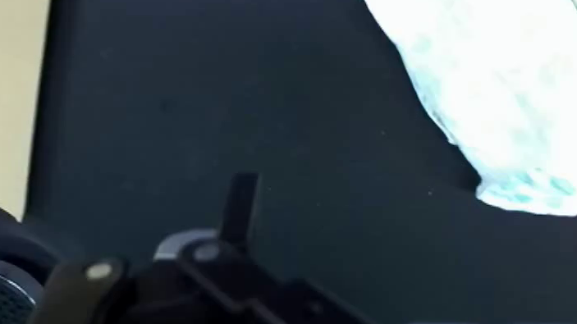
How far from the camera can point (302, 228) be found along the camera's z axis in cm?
44.6

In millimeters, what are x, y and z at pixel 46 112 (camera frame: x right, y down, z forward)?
(-172, -36, 436)

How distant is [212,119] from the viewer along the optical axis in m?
0.42

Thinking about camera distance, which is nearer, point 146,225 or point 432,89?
point 432,89

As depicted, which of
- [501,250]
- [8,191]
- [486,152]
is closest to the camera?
[486,152]

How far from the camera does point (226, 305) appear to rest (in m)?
0.10

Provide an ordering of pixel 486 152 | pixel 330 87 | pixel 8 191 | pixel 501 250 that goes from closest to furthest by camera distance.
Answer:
pixel 486 152, pixel 330 87, pixel 501 250, pixel 8 191

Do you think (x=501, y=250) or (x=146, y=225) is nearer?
(x=501, y=250)

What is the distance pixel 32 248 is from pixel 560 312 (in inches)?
16.22

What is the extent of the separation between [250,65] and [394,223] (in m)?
0.15

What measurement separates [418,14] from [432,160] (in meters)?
0.11

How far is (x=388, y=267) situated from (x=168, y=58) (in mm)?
219

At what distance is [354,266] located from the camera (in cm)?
45.4

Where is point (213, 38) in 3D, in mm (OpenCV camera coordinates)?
(-48, -80, 389)

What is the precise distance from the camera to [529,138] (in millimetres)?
335

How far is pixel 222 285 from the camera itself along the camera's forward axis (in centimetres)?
10.7

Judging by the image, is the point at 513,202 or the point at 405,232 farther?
the point at 405,232

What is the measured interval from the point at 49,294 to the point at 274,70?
301mm

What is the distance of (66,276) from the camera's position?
0.357 ft

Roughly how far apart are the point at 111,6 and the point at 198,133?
0.333ft

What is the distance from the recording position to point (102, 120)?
432 mm

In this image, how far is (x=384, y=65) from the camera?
378 millimetres

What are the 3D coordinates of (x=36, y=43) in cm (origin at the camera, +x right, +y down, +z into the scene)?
(-16.8, -8.0, 40.5)
